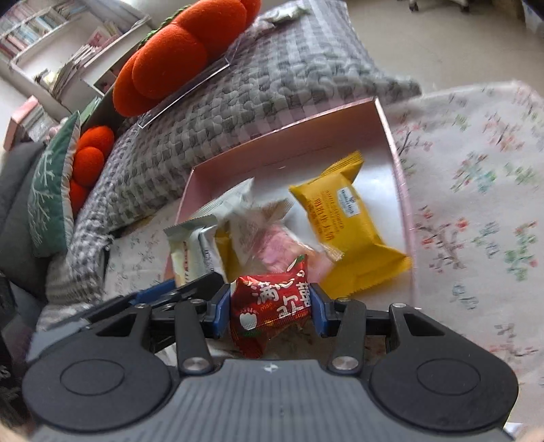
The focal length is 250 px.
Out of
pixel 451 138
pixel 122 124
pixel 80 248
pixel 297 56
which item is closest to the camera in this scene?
pixel 451 138

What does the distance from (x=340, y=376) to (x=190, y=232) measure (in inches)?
7.52

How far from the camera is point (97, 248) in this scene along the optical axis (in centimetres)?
42.9

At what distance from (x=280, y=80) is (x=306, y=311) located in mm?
272

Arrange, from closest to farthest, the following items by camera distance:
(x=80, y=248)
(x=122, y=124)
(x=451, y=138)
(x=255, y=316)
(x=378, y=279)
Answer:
(x=255, y=316), (x=378, y=279), (x=451, y=138), (x=80, y=248), (x=122, y=124)

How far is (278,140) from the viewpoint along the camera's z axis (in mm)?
273

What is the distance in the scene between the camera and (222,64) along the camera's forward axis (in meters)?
0.352

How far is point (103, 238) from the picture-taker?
461 mm

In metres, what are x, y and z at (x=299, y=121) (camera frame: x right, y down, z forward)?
(0.031, -0.116, 0.250)

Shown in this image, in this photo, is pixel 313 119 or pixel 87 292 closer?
pixel 313 119

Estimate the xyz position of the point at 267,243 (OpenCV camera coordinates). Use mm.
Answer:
(-2, 10, 212)

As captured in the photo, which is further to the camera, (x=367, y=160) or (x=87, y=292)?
(x=87, y=292)

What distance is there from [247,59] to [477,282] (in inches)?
17.31

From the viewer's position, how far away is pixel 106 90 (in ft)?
4.057

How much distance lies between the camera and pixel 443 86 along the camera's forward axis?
0.591m

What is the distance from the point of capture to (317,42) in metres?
0.284

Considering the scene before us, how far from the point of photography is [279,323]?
0.125 m

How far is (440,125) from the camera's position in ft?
0.680

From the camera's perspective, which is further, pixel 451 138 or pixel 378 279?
pixel 451 138

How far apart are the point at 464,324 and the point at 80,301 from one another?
66.8cm

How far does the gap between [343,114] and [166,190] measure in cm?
30.6

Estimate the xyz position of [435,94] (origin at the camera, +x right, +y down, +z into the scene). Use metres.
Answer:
(0.196, -0.162, 0.218)

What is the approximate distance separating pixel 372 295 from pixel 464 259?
0.082m
